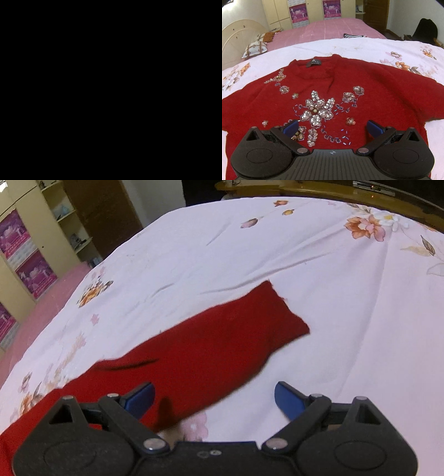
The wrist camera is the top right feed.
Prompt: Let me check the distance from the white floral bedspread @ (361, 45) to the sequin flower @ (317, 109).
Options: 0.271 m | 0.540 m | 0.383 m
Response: 0.271 m

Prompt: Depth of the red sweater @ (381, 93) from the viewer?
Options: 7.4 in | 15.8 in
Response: 7.4 in

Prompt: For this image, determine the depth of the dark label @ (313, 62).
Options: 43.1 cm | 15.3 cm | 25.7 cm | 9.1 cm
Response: 25.7 cm

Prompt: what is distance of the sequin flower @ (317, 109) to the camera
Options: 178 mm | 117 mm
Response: 178 mm

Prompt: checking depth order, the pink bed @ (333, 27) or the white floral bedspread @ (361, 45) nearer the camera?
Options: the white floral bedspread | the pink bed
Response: the white floral bedspread

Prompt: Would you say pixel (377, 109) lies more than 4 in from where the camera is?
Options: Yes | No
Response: Yes

